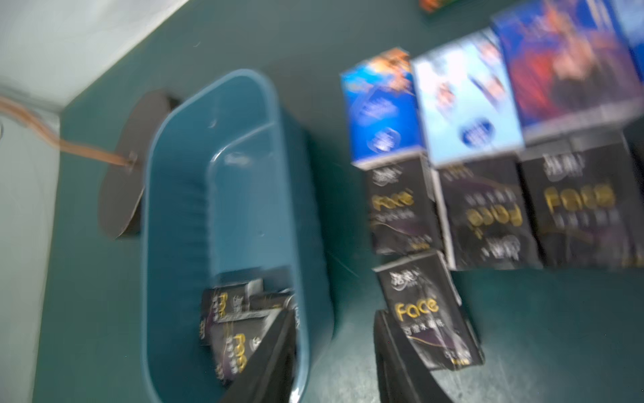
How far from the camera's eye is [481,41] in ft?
0.507

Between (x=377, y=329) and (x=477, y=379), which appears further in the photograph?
(x=477, y=379)

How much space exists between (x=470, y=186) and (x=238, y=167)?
230 mm

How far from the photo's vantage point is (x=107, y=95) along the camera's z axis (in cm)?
45.0

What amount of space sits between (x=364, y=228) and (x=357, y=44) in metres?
0.169

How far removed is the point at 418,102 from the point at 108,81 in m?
0.608

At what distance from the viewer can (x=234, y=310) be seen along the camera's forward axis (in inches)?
8.11

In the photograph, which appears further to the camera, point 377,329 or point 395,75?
point 395,75

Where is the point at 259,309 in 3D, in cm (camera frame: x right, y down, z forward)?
(-5.6, 8.9, 19.4)

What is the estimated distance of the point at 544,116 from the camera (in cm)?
13.3

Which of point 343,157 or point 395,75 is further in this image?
point 343,157

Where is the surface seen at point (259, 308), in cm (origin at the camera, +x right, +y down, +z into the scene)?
(-5.6, 8.8, 19.5)

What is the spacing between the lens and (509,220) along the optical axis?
0.442 feet

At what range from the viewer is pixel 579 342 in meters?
0.132

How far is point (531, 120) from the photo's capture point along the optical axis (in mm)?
136

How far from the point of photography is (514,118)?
0.456ft

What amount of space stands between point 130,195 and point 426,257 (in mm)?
393

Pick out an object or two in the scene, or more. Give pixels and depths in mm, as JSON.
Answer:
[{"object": "lone black pack", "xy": [428, 314], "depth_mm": 147}]
